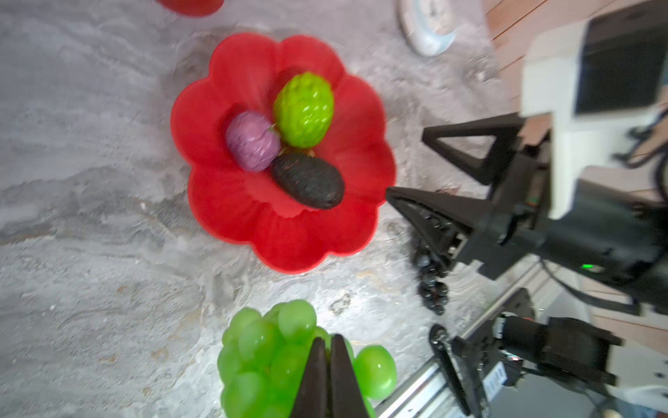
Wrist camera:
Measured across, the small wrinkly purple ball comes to 49 mm.
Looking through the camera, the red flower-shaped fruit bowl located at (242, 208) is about 271 mm away.
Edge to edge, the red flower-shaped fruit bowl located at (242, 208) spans 236 mm.
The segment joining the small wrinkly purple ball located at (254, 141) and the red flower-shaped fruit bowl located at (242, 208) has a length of 74 mm.
